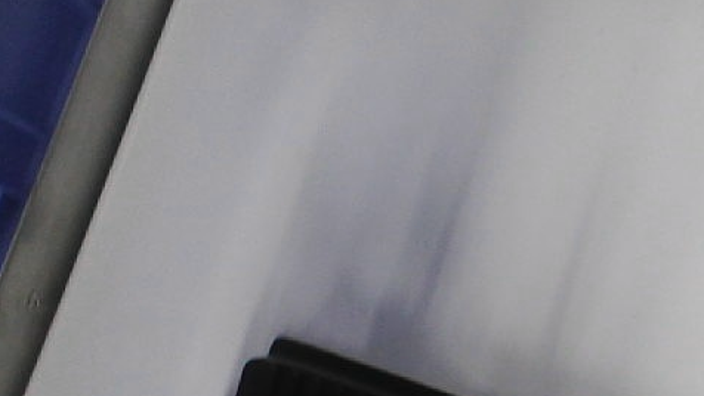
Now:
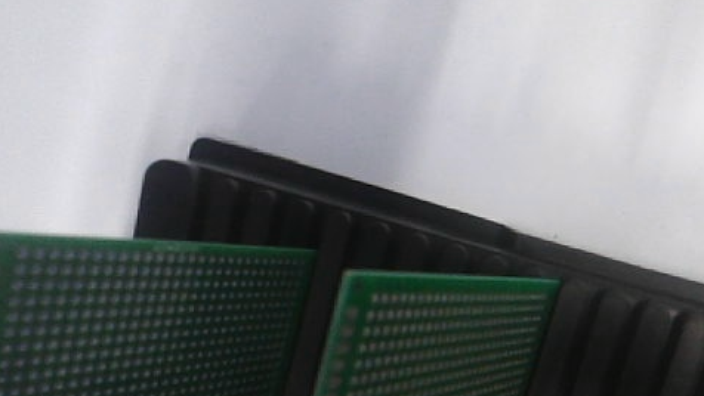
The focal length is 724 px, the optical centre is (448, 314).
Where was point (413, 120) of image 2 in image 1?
[411, 332]
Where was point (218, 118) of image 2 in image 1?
[290, 327]
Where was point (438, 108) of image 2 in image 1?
[427, 326]
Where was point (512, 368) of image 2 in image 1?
out of view
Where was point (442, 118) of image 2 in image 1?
[430, 332]
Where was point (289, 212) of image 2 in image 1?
[327, 392]
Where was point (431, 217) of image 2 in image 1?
out of view
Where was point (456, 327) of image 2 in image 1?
out of view
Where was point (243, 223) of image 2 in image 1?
out of view
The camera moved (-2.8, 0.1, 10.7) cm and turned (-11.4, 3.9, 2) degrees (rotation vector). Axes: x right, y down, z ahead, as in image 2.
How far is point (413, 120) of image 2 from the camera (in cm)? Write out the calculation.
Same point in image 1: (411, 332)
Lens distortion: small
Without the rotation = (411, 332) rotated by (11.4, -3.9, -2) degrees = (358, 189)
Disparity in y = 189 - 120 = 69 px
Pixels from centre = 189 - 314 = -125 px
Depth = (focal length · move down - pixels from centre · move ahead) / disparity = (724 · 0.1 - (-125) · 10.7) / 69 = (72.4 - (-1337.5)) / 69 = 1409.9 / 69 = 20.4 cm
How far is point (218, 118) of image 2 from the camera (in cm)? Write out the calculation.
Same point in image 1: (290, 327)
Lens distortion: small
Without the rotation = (290, 327) rotated by (11.4, -3.9, -2) degrees = (232, 187)
Disparity in y = 187 - 118 = 69 px
Pixels from centre = 187 - 314 = -127 px
Depth = (focal length · move down - pixels from centre · move ahead) / disparity = (724 · 0.1 - (-127) · 10.7) / 69 = (72.4 - (-1358.9)) / 69 = 1431.3 / 69 = 20.7 cm
